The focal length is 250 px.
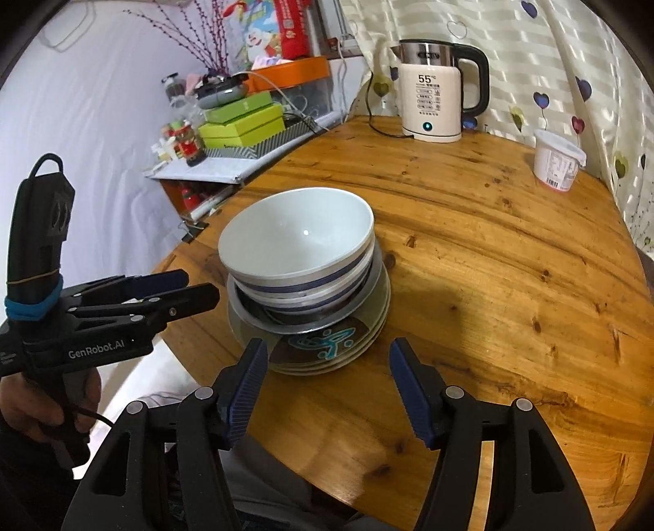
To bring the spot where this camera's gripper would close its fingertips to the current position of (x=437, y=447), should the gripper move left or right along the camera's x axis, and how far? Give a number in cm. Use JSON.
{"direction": "right", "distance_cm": 3.5}

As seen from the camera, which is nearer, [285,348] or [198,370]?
[285,348]

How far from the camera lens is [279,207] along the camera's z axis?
0.695 ft

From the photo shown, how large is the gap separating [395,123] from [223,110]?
0.45m

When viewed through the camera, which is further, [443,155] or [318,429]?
[443,155]

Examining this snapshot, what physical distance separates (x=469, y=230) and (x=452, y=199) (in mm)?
70

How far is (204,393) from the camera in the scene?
73mm

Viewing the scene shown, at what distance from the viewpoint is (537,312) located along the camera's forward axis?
0.612 feet

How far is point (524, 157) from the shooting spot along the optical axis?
384 mm

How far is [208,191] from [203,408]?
1166 mm

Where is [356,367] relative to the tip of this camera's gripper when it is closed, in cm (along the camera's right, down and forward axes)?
(2.4, 3.9, 7.1)

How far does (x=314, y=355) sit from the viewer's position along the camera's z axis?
18.1 cm

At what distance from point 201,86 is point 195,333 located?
2.197 feet

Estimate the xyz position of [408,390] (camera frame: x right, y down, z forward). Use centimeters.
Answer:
(3.3, 4.5, 8.9)

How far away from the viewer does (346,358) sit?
0.603 ft

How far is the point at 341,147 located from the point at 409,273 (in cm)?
36.8

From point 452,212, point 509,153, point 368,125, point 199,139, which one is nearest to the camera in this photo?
point 452,212

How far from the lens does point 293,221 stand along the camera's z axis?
215 mm

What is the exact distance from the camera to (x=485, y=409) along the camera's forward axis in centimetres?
6.7

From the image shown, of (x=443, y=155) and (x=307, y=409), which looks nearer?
(x=307, y=409)

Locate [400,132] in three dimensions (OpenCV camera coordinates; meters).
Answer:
(0.177, -0.346, 0.512)

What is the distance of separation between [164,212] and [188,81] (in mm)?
636

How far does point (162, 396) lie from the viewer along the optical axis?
1.474ft

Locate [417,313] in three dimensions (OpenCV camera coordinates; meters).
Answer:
(0.084, 0.034, 0.220)

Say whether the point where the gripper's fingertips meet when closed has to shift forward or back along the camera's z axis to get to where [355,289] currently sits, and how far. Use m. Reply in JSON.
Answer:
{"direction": "forward", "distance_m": 0.038}

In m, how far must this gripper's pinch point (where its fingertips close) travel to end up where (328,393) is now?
0.09

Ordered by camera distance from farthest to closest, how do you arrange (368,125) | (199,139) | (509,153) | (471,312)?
1. (199,139)
2. (368,125)
3. (509,153)
4. (471,312)
